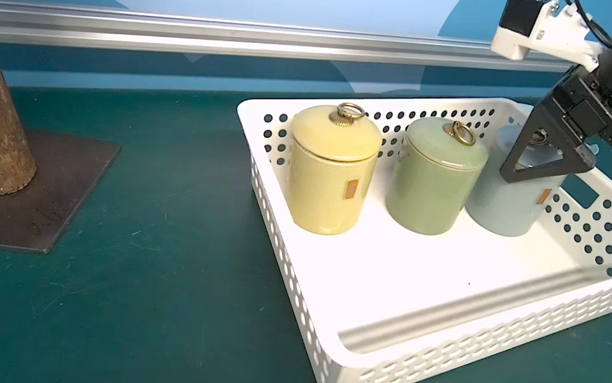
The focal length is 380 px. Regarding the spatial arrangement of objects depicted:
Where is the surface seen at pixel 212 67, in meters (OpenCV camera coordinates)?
(-0.119, -0.149, 0.523)

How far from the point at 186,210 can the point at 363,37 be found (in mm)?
322

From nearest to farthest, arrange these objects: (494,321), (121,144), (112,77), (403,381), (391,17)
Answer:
(494,321) → (403,381) → (121,144) → (112,77) → (391,17)

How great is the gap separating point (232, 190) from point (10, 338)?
0.190m

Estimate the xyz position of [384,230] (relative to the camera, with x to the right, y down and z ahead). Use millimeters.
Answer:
(77, 38, 358)

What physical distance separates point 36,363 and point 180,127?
260 millimetres

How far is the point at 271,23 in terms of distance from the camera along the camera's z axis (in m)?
0.500

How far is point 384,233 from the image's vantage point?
35.5 cm

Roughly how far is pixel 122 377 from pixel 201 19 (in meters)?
0.378

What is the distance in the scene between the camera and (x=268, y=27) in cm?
49.2

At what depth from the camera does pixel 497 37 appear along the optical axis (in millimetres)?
322

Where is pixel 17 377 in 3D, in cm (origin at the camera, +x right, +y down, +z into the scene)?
(-17.2, 10.5, 23.9)

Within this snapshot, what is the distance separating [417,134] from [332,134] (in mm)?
85

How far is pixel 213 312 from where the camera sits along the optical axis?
0.925 ft

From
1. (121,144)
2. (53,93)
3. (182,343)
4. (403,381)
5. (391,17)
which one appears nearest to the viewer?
(403,381)

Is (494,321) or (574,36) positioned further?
(574,36)

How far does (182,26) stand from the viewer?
456 millimetres

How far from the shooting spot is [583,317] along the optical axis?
0.950 ft

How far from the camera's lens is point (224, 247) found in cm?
32.6

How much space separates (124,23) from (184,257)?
0.876ft

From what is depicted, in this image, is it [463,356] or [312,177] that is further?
[312,177]

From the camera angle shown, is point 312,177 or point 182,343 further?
point 312,177

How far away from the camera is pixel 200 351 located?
25.9 cm
